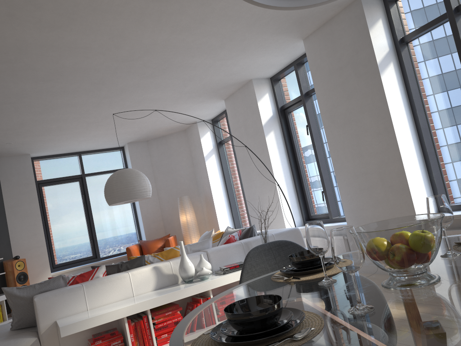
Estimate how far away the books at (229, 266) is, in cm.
397.3
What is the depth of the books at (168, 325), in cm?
361.1
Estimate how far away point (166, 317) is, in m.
3.59
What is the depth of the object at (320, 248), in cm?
145.8
